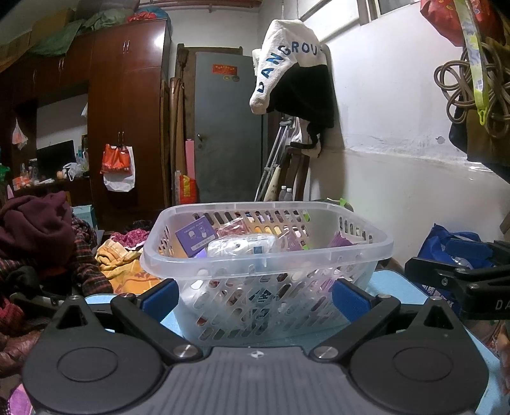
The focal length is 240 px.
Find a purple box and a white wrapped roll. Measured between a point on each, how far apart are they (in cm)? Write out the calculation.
Purple box: at (196, 236), depth ≈ 32.5 cm
White wrapped roll: at (242, 244), depth ≈ 23.5 cm
Difference in the image plane ≈ 7.0 cm
Depth difference = 32.5 - 23.5 = 9.0 cm
Distance = √(difference in the image plane² + depth difference²) = √(7.0² + 9.0²) = 11.4 cm
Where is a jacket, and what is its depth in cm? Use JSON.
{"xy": [296, 70], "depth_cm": 106.0}
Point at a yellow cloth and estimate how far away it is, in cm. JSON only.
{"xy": [124, 268], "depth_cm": 89.3}
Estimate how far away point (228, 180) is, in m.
2.663
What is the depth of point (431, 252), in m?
0.569
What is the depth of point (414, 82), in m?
0.630
